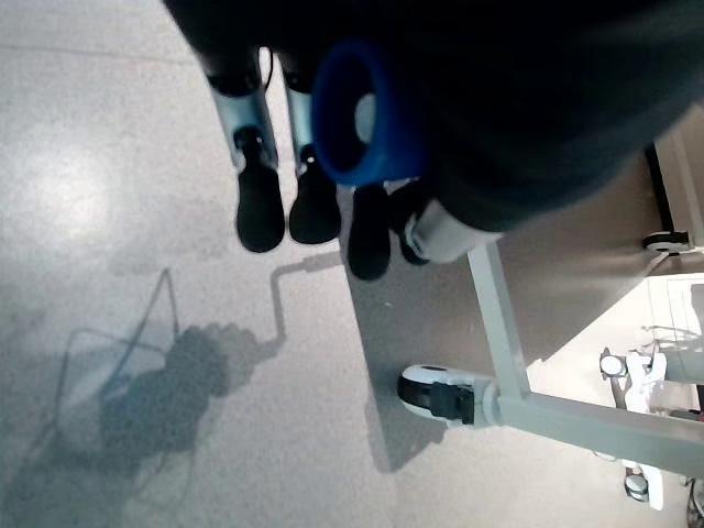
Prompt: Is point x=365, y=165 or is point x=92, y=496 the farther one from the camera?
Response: point x=92, y=496

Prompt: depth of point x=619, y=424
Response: 34.7 cm

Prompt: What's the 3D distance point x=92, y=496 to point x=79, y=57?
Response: 45.9 cm

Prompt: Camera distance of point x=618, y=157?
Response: 6.2 cm

